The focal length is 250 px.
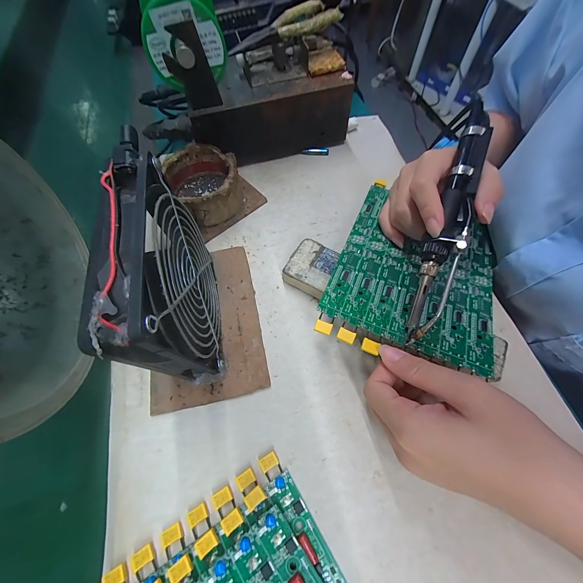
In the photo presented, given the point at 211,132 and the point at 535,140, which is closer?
the point at 535,140

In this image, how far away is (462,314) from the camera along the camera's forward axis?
20.2 cm

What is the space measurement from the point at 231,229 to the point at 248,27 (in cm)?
27.2

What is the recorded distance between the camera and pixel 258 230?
0.899 ft

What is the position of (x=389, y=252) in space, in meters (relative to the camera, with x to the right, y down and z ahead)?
(0.093, -0.037, 0.235)

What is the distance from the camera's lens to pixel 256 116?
269mm

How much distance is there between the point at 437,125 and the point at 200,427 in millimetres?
1922

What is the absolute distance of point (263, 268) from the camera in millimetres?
256

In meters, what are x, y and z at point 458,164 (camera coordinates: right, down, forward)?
(0.134, -0.102, 0.200)

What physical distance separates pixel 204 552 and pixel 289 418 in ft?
0.299

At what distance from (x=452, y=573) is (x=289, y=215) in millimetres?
309

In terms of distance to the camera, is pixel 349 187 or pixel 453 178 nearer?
pixel 453 178

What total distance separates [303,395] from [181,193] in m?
0.264

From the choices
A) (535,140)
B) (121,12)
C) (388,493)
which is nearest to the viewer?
(388,493)

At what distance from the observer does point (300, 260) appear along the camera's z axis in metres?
0.235

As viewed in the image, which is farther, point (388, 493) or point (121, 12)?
point (121, 12)

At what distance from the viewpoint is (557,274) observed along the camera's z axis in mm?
184

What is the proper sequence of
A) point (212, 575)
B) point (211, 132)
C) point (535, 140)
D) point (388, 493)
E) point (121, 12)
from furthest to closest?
point (121, 12) > point (211, 132) > point (535, 140) > point (388, 493) > point (212, 575)

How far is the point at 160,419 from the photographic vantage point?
0.198m

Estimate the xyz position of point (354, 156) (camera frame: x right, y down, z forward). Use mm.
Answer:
(80, -172, 318)

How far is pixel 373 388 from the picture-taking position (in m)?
0.169

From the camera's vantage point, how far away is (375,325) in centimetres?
19.4

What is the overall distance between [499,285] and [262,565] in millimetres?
286
